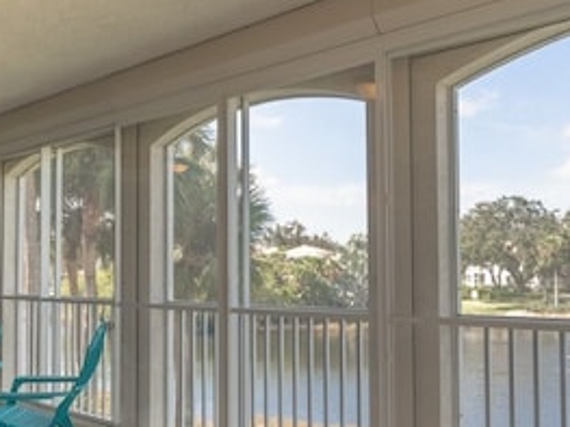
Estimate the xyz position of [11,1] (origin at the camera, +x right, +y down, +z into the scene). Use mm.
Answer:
(-1454, -1109, 3772)

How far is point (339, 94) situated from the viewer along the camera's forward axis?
3.76 meters

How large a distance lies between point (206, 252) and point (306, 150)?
3.47ft

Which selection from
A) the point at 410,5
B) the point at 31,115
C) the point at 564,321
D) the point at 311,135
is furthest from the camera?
the point at 31,115

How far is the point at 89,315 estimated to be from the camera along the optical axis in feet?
17.8

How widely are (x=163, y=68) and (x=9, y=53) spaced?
1008mm

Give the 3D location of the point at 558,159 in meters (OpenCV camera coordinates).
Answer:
(1.22, -0.23, 2.89)

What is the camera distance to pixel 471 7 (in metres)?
3.08

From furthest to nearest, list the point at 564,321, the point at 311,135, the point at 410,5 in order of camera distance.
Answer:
the point at 311,135, the point at 410,5, the point at 564,321

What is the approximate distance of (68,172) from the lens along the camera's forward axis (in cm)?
579

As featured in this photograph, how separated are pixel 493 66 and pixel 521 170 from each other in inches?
20.4

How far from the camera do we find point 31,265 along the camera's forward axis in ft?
20.2

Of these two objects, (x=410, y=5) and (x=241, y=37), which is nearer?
(x=410, y=5)

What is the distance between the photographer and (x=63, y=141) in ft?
18.7

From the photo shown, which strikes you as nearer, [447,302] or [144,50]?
[447,302]

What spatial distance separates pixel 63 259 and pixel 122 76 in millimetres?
1736

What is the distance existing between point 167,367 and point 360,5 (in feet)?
9.10

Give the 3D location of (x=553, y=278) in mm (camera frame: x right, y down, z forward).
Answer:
(1213, 298, 2850)

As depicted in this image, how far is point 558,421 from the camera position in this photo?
2.81 metres

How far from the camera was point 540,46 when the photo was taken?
3000 mm

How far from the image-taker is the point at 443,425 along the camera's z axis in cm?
309

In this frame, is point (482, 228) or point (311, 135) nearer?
point (482, 228)

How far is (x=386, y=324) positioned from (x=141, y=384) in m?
2.26
